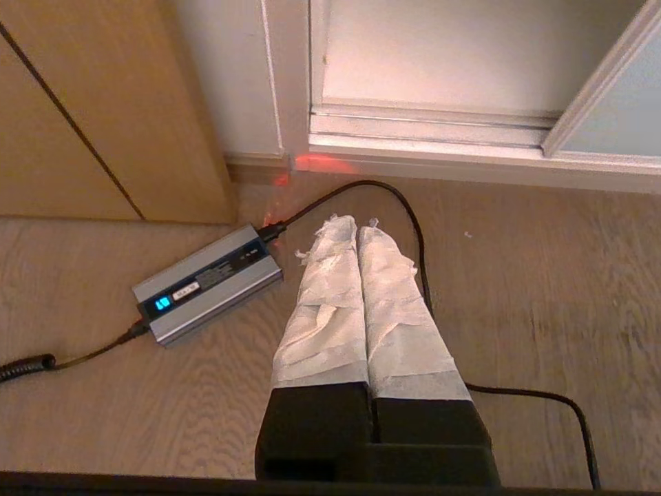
Input: At what distance from the camera does the grey power adapter located at [208, 282] appear? I need it in centimeters. Round it. Number only.
Output: 69
Input: Determine whether the spot at [339, 74] is located at a distance greater than 40 cm from the camera. (yes/no)
Output: Yes.
Input: Along the viewing direction, how far away is the wooden floor located at [591, 311]? I need it in centimeters. Round it. Number only.
Output: 76
Input: What's the distance to the spot at [224, 107] from the camera position? I need it in centimeters. Round it. Number only.
Output: 67
Input: Identify whichever of the spot at [531, 249] and the spot at [0, 107] lies farther from the camera.
Output: spot at [531, 249]
